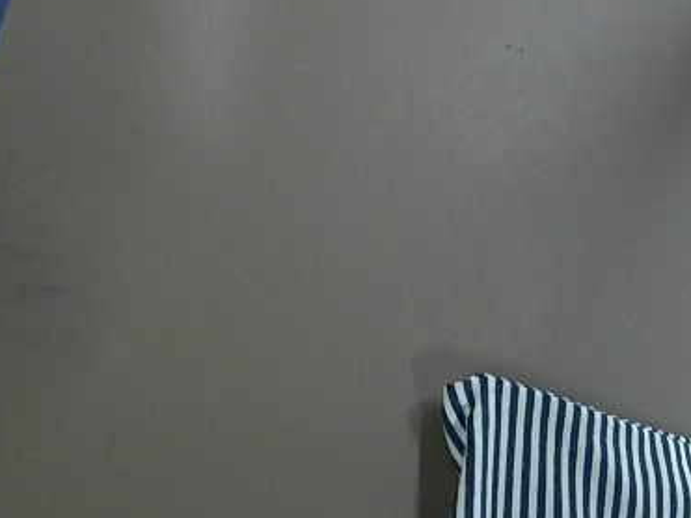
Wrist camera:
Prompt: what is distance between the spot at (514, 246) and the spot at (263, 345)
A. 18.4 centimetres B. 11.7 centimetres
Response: B

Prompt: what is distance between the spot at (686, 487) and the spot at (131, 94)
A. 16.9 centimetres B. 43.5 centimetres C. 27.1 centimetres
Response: C

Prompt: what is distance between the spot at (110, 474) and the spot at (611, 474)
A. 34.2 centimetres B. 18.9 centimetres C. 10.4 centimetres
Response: B

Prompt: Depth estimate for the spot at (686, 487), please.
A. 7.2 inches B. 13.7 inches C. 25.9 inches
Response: B

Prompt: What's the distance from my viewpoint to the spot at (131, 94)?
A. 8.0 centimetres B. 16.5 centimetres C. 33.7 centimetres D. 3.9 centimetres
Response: C

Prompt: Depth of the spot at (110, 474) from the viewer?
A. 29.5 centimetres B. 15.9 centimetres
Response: A

